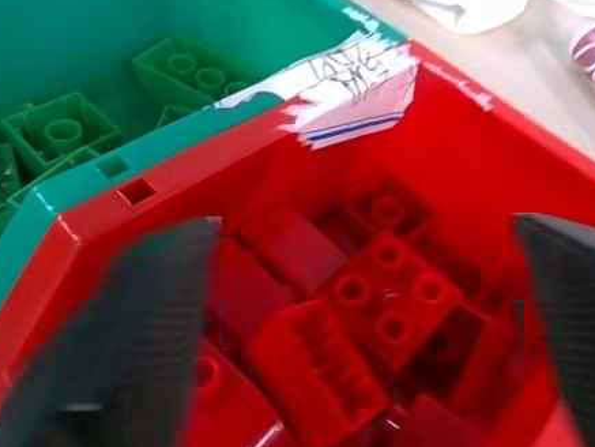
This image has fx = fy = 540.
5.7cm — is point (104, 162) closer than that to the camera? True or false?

False

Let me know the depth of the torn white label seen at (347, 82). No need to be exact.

That's 17cm.

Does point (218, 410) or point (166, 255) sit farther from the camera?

The farther one is point (218, 410).

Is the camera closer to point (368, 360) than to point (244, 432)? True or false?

False

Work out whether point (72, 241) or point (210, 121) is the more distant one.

Point (210, 121) is further away.

